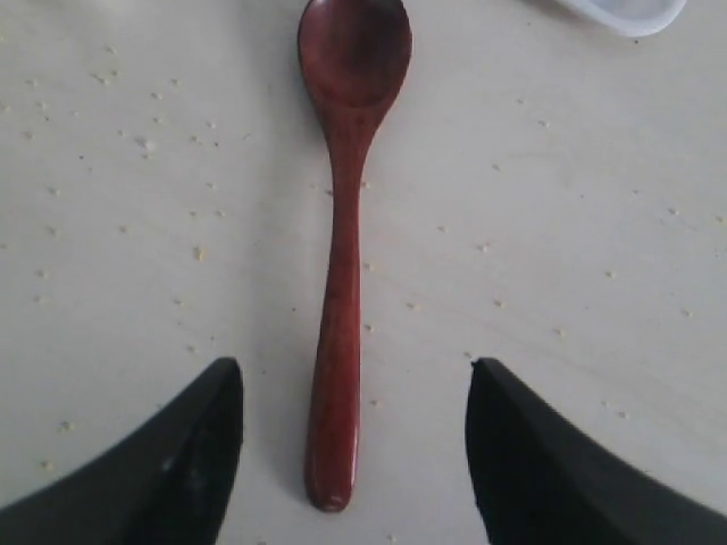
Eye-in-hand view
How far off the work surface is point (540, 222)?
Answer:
0 cm.
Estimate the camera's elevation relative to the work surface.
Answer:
19 cm.
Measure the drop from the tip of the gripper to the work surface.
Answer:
6 cm.
